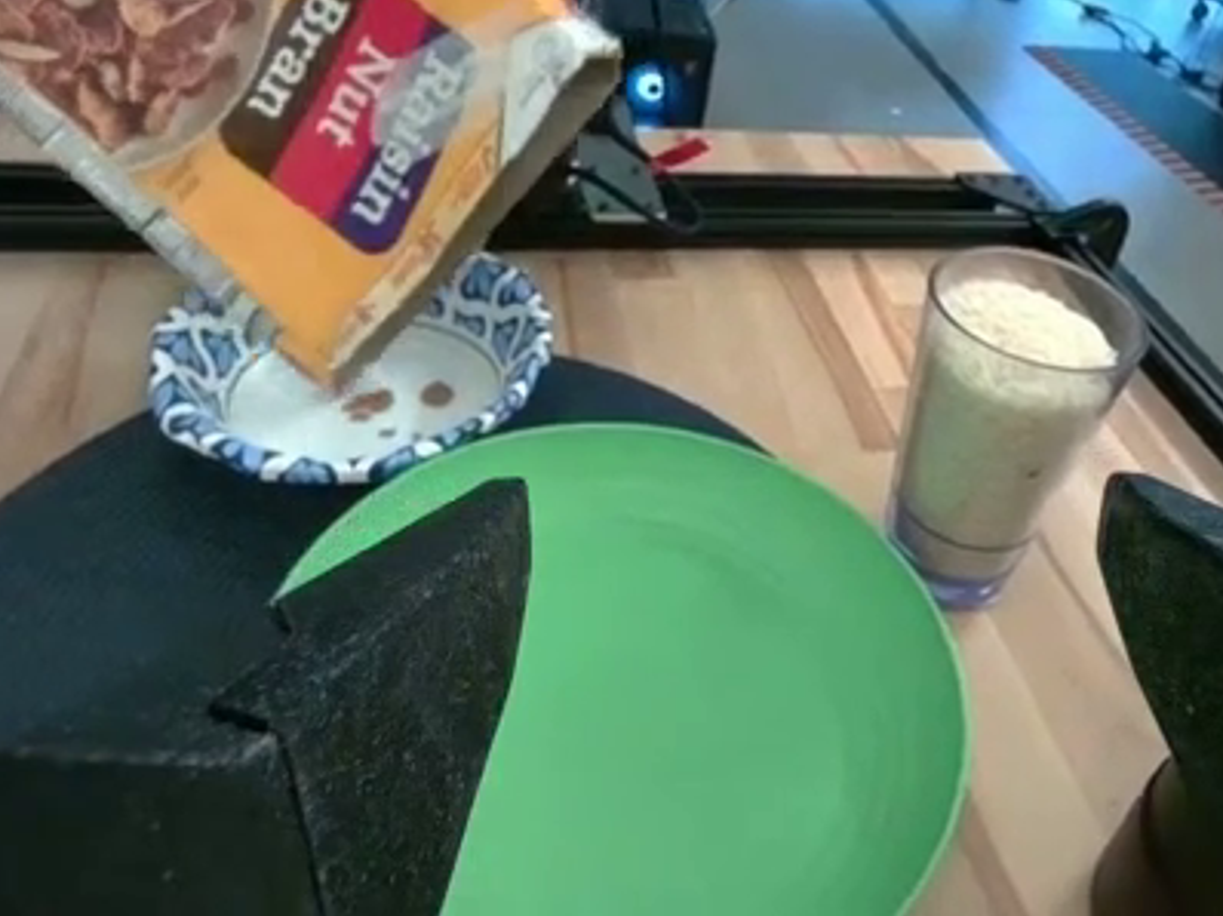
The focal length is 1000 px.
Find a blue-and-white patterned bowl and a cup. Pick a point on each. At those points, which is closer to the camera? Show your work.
Blue-and-white patterned bowl: at (241, 410), depth ≈ 47.0 cm
Cup: at (1034, 333), depth ≈ 39.2 cm
Comparison: 39.2 < 47.0
Closer: cup
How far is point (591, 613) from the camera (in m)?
0.41
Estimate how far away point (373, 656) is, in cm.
7.0
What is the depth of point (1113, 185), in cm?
287.4
